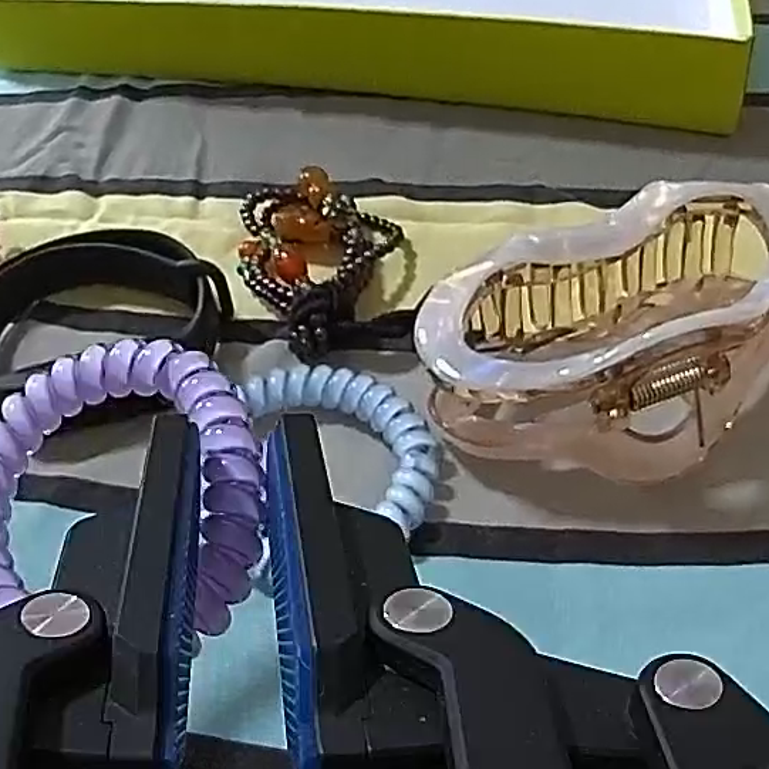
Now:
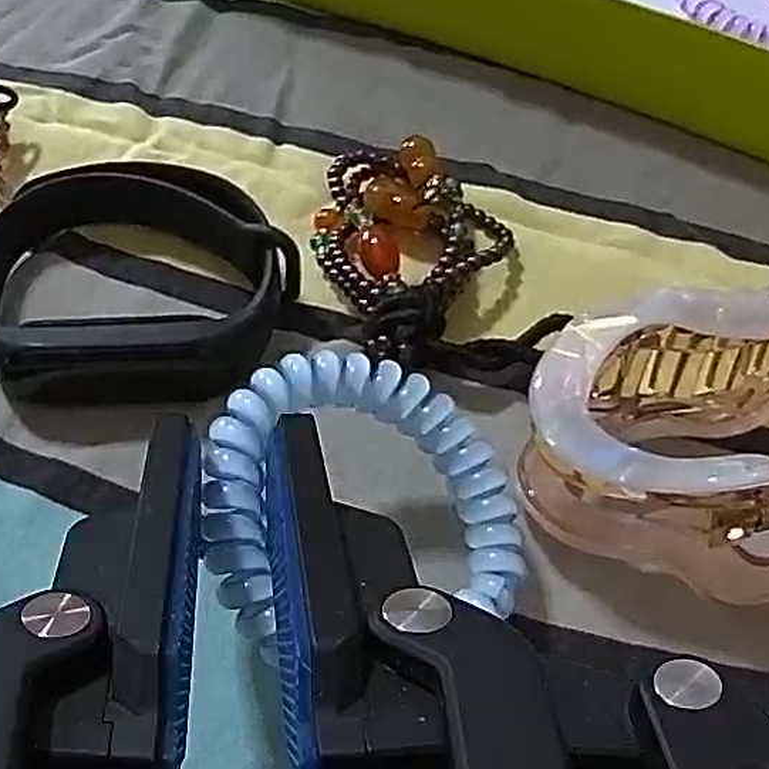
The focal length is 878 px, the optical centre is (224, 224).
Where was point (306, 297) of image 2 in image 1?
[240, 314]
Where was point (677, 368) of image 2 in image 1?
[550, 300]
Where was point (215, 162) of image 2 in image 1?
[151, 223]
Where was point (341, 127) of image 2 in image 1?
[251, 173]
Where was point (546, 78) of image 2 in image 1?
[420, 98]
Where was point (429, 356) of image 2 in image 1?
[344, 335]
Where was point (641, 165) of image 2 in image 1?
[511, 151]
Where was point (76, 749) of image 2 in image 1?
on the gripper
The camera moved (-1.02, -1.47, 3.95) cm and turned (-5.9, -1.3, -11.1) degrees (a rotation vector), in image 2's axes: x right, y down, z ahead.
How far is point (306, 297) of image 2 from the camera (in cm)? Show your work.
Same point in image 1: (240, 314)
Lens distortion: small
Without the rotation = (240, 314) rotated by (5.9, 1.3, 11.1) degrees = (251, 227)
Shift in y = 227 - 297 = -70 px
Pixels from centre = 227 - 224 = 3 px
Depth = (focal length × move down - pixels from centre × move ahead) / shift = (878 × (-1.47) - 3 × 3.95) / (-70) = (-1290.66 - 11.85) / (-70) = -1302.51 / (-70) = 18.6 cm
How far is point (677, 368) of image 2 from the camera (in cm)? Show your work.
Same point in image 1: (550, 300)
Lens distortion: too large to triangulate
Estimated depth ≈ 14.2 cm
